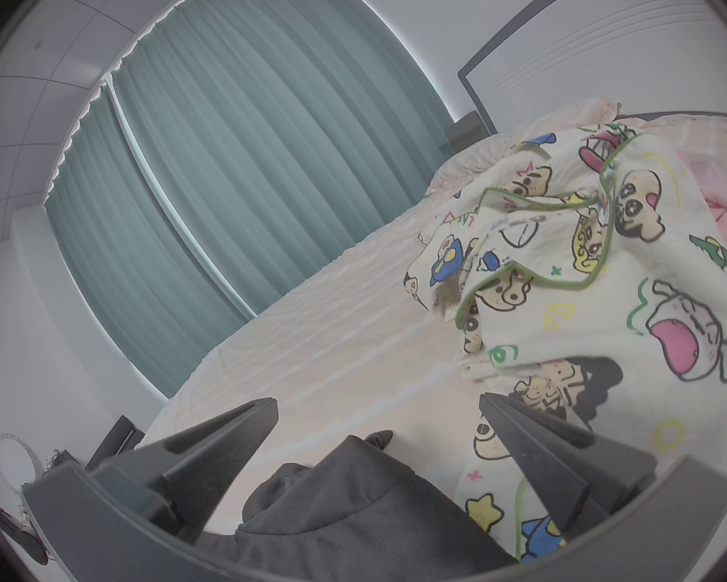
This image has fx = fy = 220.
Prompt: I'm trying to figure out if the point at (438, 149) or the point at (430, 397) is closer to the camera. Which?
Response: the point at (430, 397)

Prompt: I'm trying to figure out if the point at (229, 193) or the point at (214, 326) is closer to the camera. Which?
Response: the point at (229, 193)

Prompt: I'm trying to figure out if the point at (322, 265) or the point at (436, 201) is closer to the camera. Which?
Response: the point at (436, 201)

Prompt: Not the pixel distance, the real one: how far is the point at (229, 193) from the point at (322, 265)?
Response: 730 mm

Prompt: What depth would a depth sensor at the camera report for the point at (363, 383)?
Response: 226 mm

